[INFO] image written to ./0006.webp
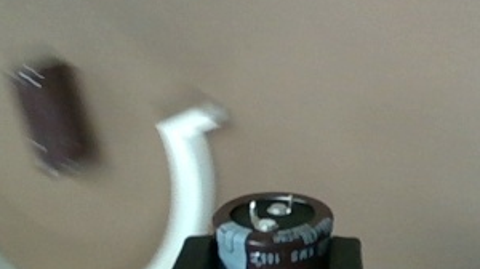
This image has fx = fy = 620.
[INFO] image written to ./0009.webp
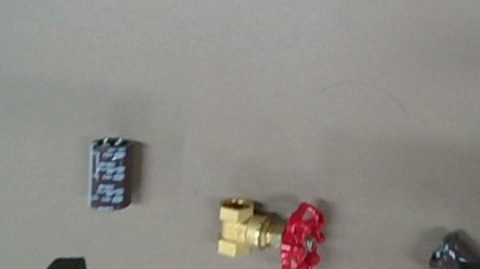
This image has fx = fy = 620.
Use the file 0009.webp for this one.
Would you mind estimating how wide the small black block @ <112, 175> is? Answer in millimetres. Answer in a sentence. The estimated width of the small black block @ <112, 175> is 29 mm.
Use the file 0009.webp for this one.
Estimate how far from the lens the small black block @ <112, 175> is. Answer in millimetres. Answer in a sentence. Along the camera's viewing axis, the small black block @ <112, 175> is 434 mm out.
